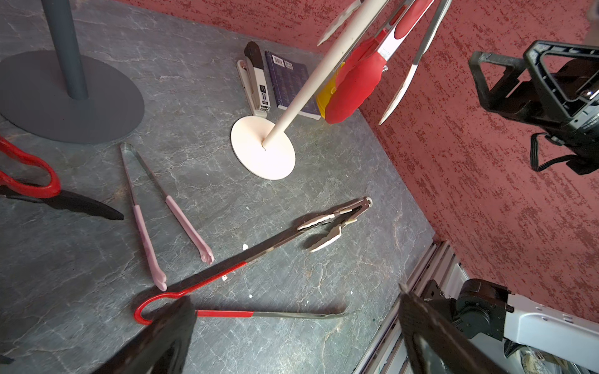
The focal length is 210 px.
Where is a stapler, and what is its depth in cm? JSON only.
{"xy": [250, 66], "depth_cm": 44.3}
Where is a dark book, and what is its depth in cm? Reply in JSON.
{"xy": [290, 74], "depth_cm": 58.3}
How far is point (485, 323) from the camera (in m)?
0.349
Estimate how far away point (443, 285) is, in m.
0.572
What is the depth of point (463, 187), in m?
0.638
